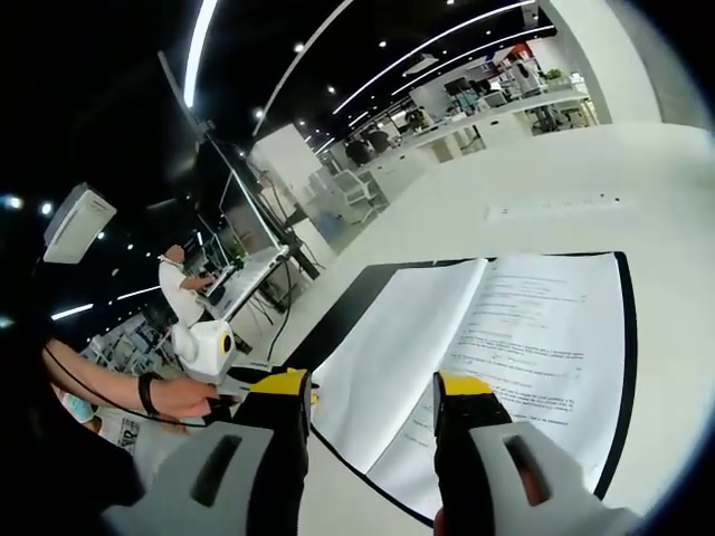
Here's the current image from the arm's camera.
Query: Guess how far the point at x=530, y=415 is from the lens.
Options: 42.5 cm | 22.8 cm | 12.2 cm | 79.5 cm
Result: 12.2 cm
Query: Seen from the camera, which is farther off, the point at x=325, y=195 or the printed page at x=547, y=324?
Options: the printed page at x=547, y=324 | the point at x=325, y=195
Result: the point at x=325, y=195
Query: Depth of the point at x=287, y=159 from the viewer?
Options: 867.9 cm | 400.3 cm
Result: 400.3 cm
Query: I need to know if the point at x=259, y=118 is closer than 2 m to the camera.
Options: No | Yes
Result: No
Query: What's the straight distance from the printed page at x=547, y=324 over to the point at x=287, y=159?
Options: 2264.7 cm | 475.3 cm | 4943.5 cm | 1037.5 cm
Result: 475.3 cm
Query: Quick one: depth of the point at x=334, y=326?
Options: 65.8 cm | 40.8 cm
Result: 40.8 cm
